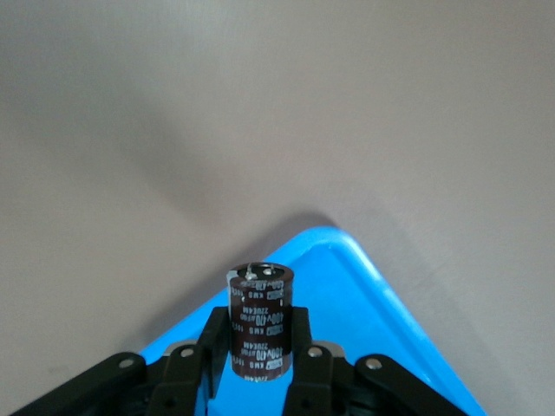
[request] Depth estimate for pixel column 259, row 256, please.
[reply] Pixel column 259, row 256 lies at roughly 31.3cm from the camera.
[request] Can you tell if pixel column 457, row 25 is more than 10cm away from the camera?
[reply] yes
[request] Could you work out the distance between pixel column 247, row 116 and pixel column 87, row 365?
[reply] In the real scene, pixel column 247, row 116 and pixel column 87, row 365 are separated by 28.9cm, point to point.
